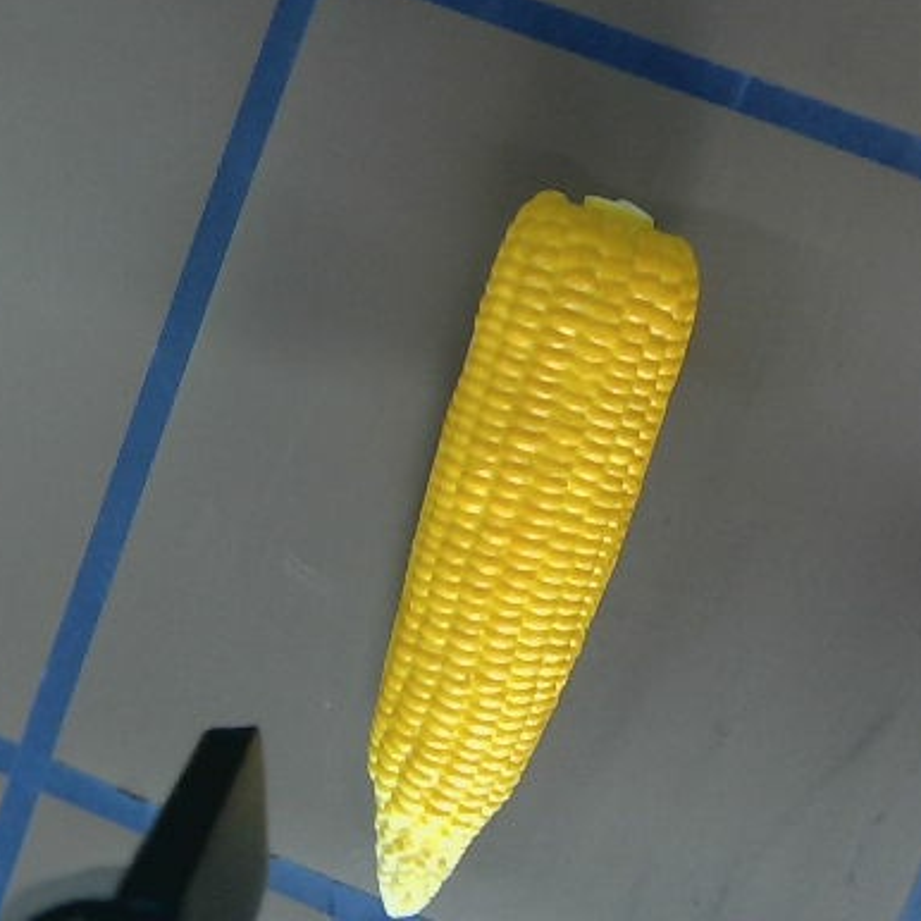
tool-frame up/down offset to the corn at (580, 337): 5.2 centimeters up.
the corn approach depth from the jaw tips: 8.6 centimeters.
